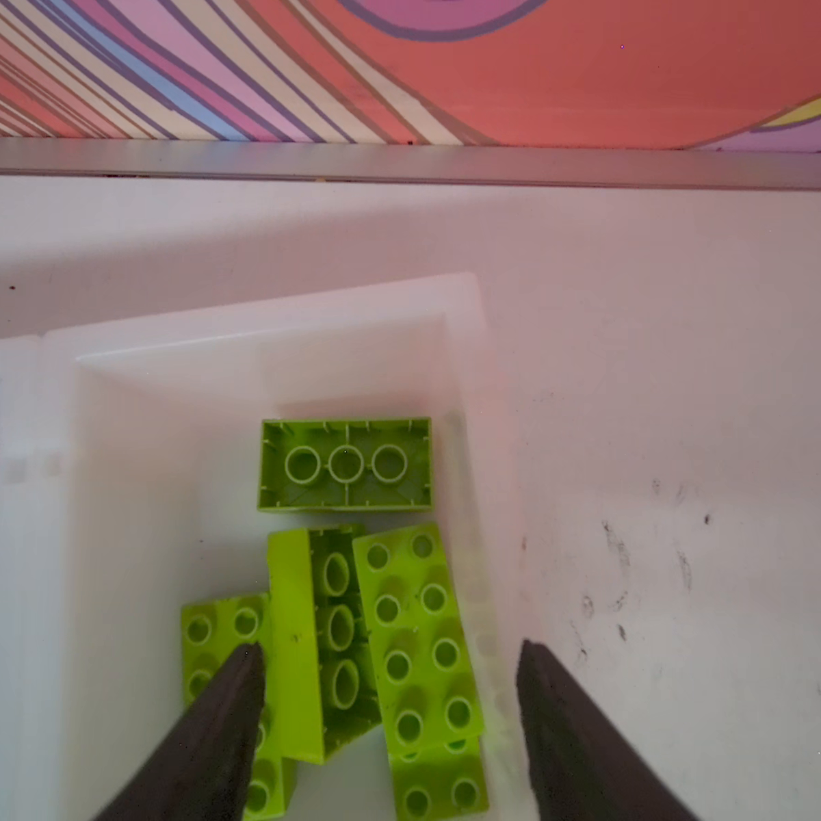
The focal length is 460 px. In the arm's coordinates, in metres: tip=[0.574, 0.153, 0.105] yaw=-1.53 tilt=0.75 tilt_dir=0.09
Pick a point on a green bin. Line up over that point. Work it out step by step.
Green bin: pixel (250, 334)
Where the gripper would land: (388, 625)
Error right in the picture ≈ -0.035 m
Error up in the picture ≈ 0.074 m
Picture right, in the arm's axes = (cos(yaw), sin(yaw)) = (cos(-1.53), sin(-1.53)) = (0.041, -0.999)
Picture up, in the arm's axes = (-sin(yaw), cos(yaw)) = (0.999, 0.041)
Move = error right × picture right + error up × picture up = -0.035 × (0.041, -0.999) + 0.074 × (0.999, 0.041) = (0.072, 0.038) m
Goal = tip + move = (0.574, 0.153) + (0.072, 0.038) = (0.646, 0.191) m
Length of the move = √(0.072² + 0.038²) = 0.081 m
Lined up already (within 0.02 m)? 0.081 ≥ 0.02, so no
